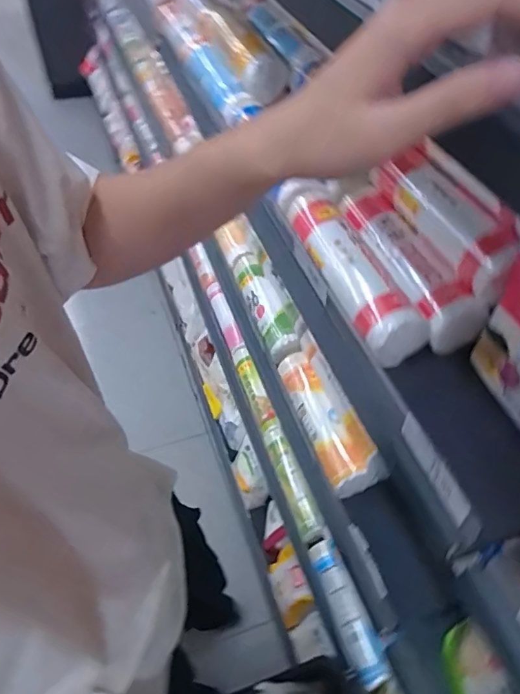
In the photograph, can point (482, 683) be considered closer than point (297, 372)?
Yes

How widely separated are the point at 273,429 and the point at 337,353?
22.44 inches

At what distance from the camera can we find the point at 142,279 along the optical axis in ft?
6.521

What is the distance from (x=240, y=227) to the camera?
110.2cm

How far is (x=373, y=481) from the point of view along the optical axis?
0.748 metres

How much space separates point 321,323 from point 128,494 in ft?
1.003

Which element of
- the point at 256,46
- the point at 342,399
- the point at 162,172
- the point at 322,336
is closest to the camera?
the point at 162,172

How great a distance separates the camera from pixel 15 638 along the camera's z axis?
25.3 centimetres

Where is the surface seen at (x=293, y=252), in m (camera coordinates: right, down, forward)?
(0.044, -0.123, 0.665)

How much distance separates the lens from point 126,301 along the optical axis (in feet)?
6.740

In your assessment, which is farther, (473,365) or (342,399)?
(342,399)

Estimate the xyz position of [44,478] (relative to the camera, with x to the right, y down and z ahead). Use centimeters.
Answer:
(-13.6, 8.3, 32.1)

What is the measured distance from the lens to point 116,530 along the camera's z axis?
1.243ft

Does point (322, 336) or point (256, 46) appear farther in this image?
point (256, 46)

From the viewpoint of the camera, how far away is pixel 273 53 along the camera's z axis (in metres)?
0.804

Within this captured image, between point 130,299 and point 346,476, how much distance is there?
1.525 meters

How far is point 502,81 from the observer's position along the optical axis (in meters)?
0.212

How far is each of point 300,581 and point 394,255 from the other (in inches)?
33.02

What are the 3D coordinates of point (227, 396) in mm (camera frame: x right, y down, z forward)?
(-92, 142, 1446)

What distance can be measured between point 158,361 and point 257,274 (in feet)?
4.083

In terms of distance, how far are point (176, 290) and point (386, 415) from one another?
1.494 metres

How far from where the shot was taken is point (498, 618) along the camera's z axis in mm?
385

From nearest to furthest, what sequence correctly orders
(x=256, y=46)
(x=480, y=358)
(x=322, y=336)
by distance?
(x=480, y=358)
(x=322, y=336)
(x=256, y=46)
